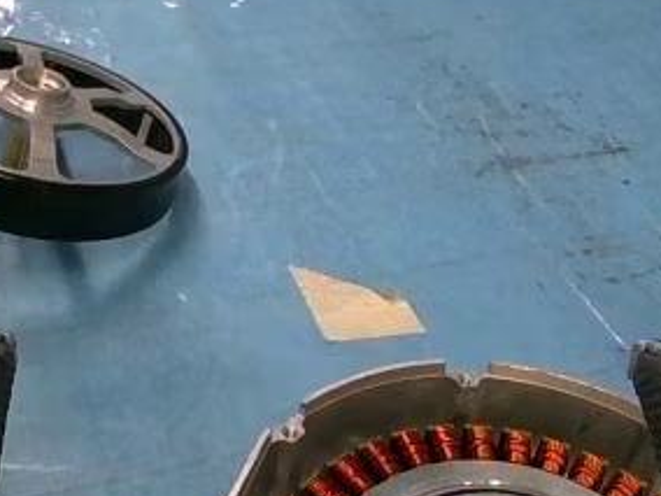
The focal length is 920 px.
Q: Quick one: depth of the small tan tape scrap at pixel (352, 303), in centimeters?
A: 22.8 centimeters.
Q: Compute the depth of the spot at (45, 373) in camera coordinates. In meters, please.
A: 0.196 meters.
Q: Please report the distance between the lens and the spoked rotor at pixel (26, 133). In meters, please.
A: 0.221 meters.
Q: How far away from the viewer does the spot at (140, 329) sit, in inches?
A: 8.3 inches.
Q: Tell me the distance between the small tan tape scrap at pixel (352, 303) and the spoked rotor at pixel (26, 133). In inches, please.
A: 3.6 inches.
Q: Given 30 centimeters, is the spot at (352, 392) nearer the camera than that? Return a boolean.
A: True
